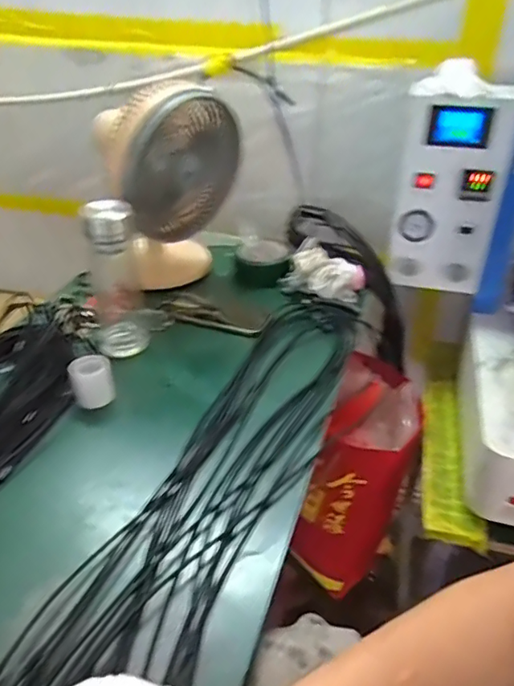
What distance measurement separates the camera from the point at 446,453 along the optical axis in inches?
33.77

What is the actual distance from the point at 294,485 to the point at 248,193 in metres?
0.74

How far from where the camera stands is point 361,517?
0.83 meters

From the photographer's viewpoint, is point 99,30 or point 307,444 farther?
point 99,30

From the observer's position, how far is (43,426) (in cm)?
63.3

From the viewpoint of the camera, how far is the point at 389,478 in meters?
0.79

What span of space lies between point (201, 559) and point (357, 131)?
33.02 inches

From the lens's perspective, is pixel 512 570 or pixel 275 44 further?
pixel 275 44

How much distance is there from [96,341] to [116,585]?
379 mm

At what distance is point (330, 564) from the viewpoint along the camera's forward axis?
2.903 feet

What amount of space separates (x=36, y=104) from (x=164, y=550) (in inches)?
43.78

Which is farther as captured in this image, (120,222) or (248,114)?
(248,114)

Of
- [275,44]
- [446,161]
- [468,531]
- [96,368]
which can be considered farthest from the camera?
[275,44]

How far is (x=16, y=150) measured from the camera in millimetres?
1337

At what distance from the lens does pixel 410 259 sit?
3.080ft

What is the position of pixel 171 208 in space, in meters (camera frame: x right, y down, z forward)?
(-0.139, -0.219, 0.878)

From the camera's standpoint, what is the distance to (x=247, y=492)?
558 millimetres

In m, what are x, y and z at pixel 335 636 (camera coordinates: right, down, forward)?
(0.065, 0.243, 0.447)

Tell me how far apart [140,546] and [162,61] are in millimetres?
1004

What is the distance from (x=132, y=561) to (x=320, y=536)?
45.8 cm

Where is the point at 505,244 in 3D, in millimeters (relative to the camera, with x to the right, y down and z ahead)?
(394, -156, 856)

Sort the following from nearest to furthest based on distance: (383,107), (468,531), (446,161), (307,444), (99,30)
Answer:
(307,444), (468,531), (446,161), (383,107), (99,30)

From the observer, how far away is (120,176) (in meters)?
0.75
